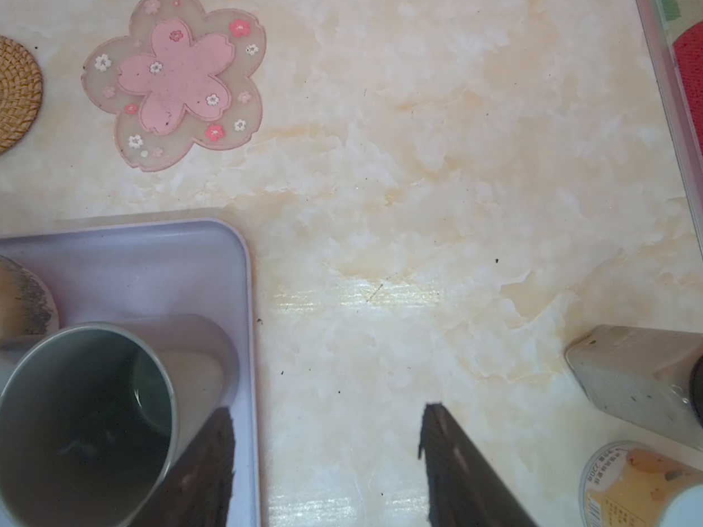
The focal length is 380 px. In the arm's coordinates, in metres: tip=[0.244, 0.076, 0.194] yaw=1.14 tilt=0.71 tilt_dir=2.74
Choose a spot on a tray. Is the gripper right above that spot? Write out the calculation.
Tray: at (125, 272)
Where the gripper would land: (329, 351)
Offset right in the image ≈ -0.153 m
Offset up in the image ≈ 0.053 m
Image right, in the arm's axes = (cos(yaw), sin(yaw)) = (cos(1.14), sin(1.14)) = (0.418, 0.909)
Image up, in the arm's axes = (-sin(yaw), cos(yaw)) = (-0.909, 0.418)
Move = offset right × image right + offset up × image up = -0.153 × (0.418, 0.909) + 0.053 × (-0.909, 0.418) = (-0.112, -0.117) m
Goal = tip + move = (0.244, 0.076) + (-0.112, -0.117) = (0.132, -0.041) m
Length of the move = √((-0.112)² + (-0.117)²) = 0.162 m
Lined up (within 0.02 m)? 0.162 ≥ 0.02, so no
